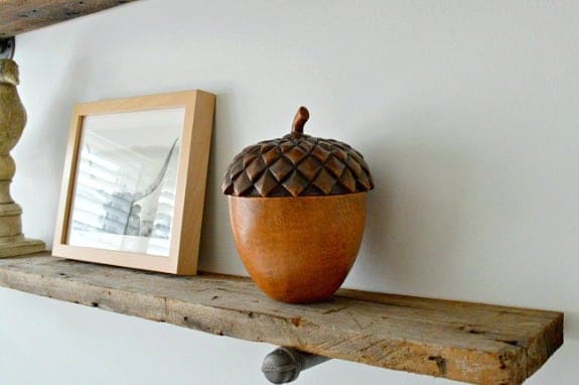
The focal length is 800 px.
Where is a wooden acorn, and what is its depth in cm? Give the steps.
Pixel: (297, 212)
Edge pixels: (297, 302), (301, 107)
Apparent size = √((301 - 297)² + (302 - 107)²) = 195 px
Actual size ≈ 22.9 cm
Depth = focal length · actual size / apparent size = 800 · 22.9 / 195 = 93.9 cm
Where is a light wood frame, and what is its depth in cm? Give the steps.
Pixel: (183, 182)
Edge pixels: (119, 265), (183, 92)
Apparent size = √((183 - 119)² + (265 - 92)²) = 184 px
Actual size ≈ 26.5 cm
Depth = focal length · actual size / apparent size = 800 · 26.5 / 184 = 115.2 cm
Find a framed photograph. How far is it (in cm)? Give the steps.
Pixel: (137, 181)
Edge pixels: (109, 262), (165, 95)
Apparent size = √((165 - 109)² + (262 - 95)²) = 176 px
Actual size ≈ 26.3 cm
Depth = focal length · actual size / apparent size = 800 · 26.3 / 176 = 119.5 cm
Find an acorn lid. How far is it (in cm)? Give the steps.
Pixel: (297, 167)
Edge pixels: (227, 171), (366, 163)
Apparent size = √((366 - 227)² + (171 - 163)²) = 139 px
Actual size ≈ 16.3 cm
Depth = focal length · actual size / apparent size = 800 · 16.3 / 139 = 93.8 cm
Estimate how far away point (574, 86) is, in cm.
92.2
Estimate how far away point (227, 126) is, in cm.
116.2
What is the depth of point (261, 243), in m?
0.940
